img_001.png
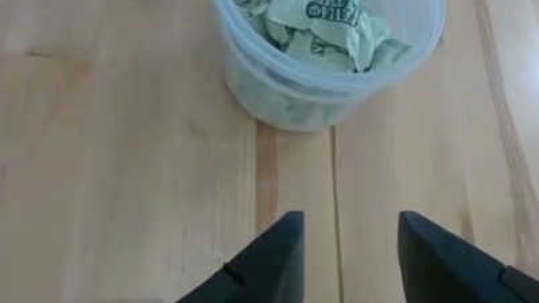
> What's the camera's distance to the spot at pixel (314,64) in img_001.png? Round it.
About 19 cm
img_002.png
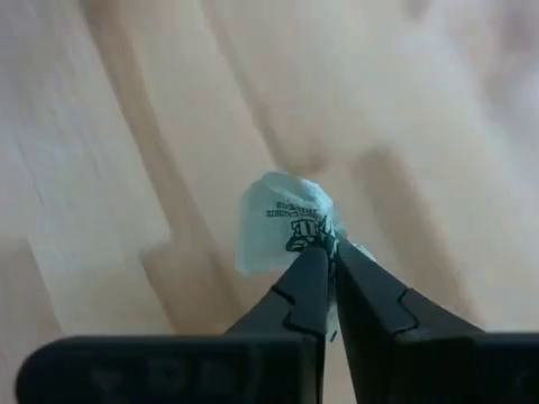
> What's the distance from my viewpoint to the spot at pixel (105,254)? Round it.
About 13 cm
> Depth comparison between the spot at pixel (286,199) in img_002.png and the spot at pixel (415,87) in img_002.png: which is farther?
The spot at pixel (415,87) in img_002.png
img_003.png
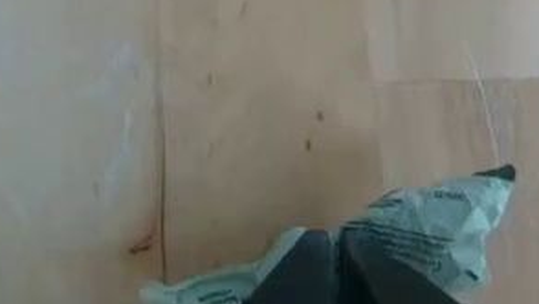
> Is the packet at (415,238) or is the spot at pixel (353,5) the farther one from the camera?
The spot at pixel (353,5)
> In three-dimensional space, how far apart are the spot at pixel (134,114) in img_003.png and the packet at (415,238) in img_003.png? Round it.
About 6 cm
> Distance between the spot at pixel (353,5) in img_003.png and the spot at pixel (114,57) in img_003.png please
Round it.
About 5 cm
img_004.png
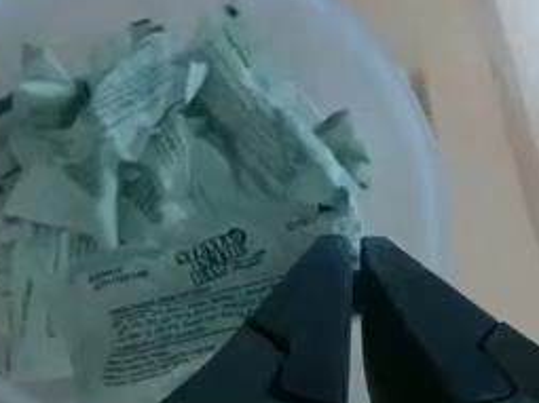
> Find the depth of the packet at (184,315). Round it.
About 13 cm
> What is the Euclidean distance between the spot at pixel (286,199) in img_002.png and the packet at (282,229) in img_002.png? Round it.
About 1 cm
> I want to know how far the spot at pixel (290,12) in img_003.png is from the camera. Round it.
About 13 cm
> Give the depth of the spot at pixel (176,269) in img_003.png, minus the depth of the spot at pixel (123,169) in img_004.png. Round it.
-2 cm
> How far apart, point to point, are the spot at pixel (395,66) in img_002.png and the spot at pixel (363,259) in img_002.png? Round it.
About 9 cm
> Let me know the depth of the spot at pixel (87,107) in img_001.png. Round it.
About 24 cm
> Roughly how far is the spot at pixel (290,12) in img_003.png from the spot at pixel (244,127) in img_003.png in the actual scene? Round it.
About 3 cm
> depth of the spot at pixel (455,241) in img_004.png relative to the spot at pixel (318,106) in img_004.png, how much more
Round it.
About 9 cm
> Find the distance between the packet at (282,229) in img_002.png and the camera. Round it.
About 11 cm
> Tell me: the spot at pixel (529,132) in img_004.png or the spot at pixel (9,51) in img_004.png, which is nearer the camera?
The spot at pixel (9,51) in img_004.png
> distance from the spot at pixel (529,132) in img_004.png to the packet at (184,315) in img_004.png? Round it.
About 19 cm
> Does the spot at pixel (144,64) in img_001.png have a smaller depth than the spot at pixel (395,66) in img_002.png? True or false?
False
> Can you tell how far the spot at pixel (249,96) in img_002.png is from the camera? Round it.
About 14 cm
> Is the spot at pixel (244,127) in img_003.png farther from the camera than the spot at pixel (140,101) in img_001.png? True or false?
False
